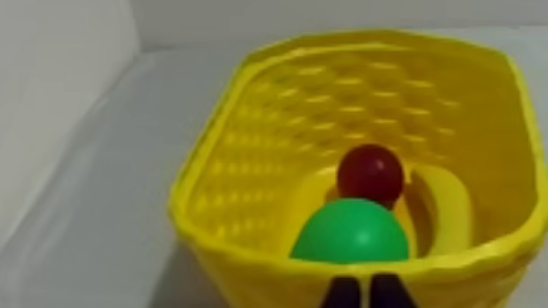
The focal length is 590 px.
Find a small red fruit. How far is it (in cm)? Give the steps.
Position in the image: (372, 169)
Edge pixels: (338, 166), (403, 180)
Size in the image = sqrt((403 - 338)**2 + (180 - 166)**2) = 66 px
Physical size ~ 4.6 cm
Depth = focal length * physical size / size in the image = 590 * 4.6 / 66 = 41.1 cm
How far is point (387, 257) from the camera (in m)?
0.294
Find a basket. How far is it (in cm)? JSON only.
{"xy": [236, 145], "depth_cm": 36.8}
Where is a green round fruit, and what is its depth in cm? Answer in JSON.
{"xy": [349, 236], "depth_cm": 29.5}
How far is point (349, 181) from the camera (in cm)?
40.1
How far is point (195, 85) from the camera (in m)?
0.624
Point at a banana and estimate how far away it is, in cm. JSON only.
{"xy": [447, 209], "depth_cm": 38.7}
